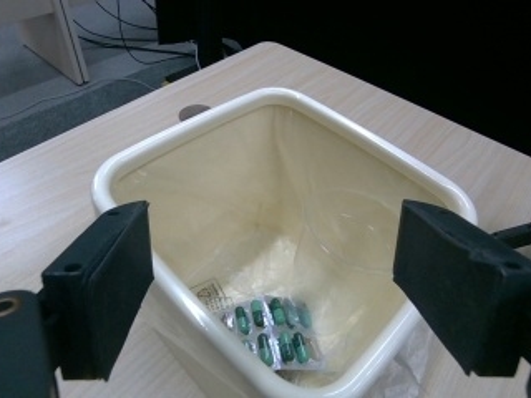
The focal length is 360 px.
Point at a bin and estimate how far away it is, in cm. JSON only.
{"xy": [228, 173], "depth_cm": 26.8}
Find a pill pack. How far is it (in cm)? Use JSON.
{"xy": [267, 319], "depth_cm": 26.9}
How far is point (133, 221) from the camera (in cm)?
8.6
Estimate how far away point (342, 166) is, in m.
0.248
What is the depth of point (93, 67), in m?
1.781
